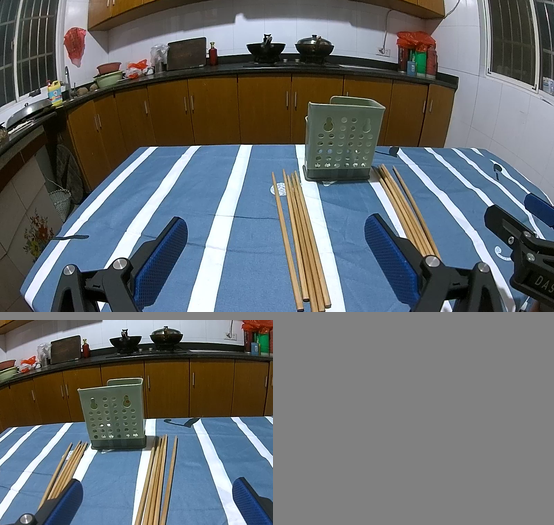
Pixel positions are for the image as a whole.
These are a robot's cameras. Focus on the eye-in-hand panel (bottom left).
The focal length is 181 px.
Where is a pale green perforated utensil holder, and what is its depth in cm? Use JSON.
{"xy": [114, 413], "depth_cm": 36.3}
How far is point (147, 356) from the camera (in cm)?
139.7
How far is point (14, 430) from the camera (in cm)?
50.8
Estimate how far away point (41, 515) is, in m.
0.06
